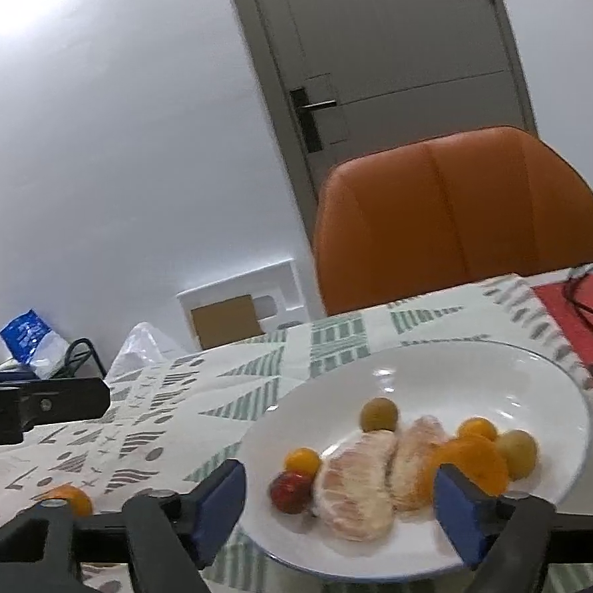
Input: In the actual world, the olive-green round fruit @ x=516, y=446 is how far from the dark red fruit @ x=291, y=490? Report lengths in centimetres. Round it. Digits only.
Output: 12
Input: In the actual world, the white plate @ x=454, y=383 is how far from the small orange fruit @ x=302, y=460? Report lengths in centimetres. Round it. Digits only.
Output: 11
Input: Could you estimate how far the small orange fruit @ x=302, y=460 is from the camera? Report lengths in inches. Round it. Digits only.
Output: 12
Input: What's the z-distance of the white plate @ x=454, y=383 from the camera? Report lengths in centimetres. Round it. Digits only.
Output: 33
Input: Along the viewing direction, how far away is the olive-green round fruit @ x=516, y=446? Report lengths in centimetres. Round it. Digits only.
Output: 24
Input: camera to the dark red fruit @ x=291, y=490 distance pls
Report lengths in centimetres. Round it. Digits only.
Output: 27
